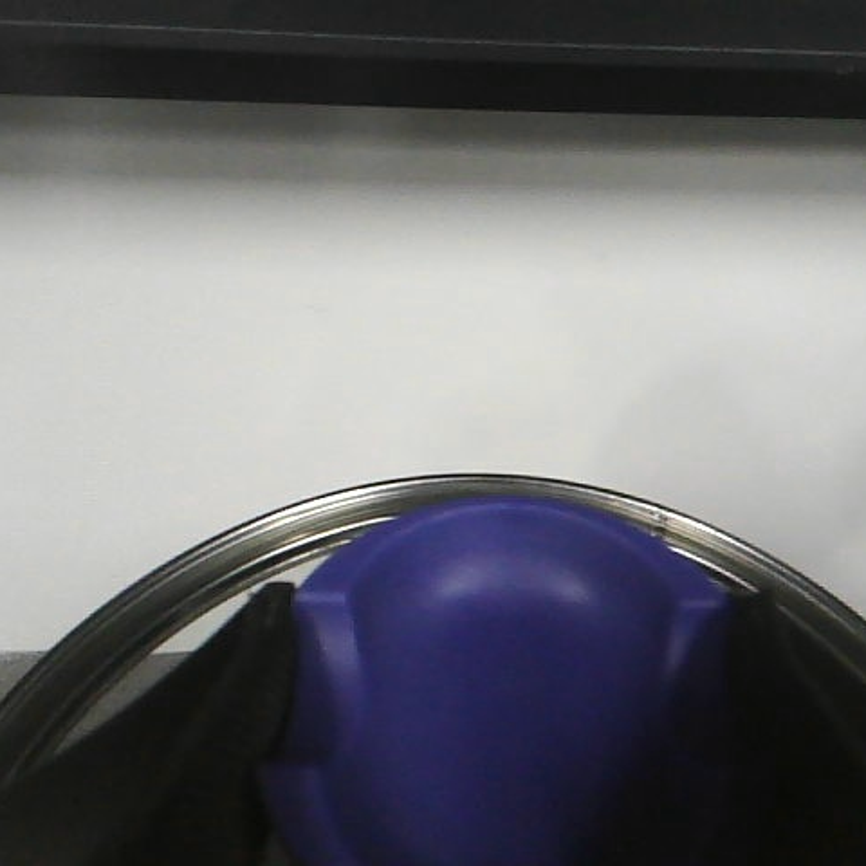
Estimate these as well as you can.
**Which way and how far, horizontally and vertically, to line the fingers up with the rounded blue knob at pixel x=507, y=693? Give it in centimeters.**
left by 0.1 cm, then down by 0.4 cm

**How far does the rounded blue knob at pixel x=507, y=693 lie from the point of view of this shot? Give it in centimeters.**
about 11.4 cm

